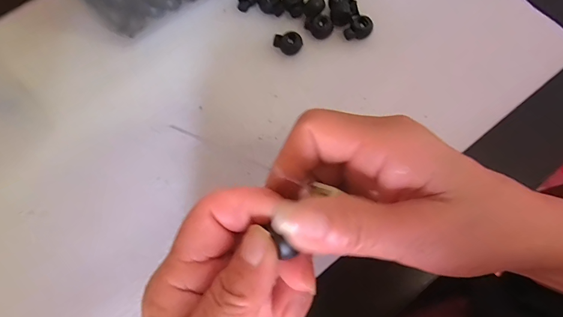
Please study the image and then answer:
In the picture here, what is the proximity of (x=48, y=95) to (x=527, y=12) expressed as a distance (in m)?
0.44

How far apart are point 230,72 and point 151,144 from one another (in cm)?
8.7

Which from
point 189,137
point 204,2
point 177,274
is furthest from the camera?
point 204,2

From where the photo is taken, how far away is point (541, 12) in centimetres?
30.9

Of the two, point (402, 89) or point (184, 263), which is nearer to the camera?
point (184, 263)

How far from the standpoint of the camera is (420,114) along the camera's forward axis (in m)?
0.26

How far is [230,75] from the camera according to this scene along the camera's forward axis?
11.22 inches

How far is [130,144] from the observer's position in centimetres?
28.0

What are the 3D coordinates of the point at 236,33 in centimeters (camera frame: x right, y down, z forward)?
(-3.9, -10.8, 29.7)

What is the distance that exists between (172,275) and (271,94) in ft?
0.56

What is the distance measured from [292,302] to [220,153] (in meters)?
0.13

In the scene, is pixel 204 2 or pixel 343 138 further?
pixel 204 2

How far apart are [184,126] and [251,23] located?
4.22 inches

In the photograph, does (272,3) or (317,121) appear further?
(272,3)

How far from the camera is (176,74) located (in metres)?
0.29

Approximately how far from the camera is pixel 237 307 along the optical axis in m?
0.14

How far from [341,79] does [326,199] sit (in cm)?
15.9

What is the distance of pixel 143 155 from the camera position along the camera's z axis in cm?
27.6

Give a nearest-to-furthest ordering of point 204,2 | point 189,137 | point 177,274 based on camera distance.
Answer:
1. point 177,274
2. point 189,137
3. point 204,2

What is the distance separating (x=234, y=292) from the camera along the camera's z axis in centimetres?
14.0

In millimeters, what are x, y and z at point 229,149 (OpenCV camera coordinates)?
(-40, -7, 266)

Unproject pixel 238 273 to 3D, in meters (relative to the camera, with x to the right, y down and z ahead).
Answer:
(-0.018, 0.048, 0.145)

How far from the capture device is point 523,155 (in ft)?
1.72
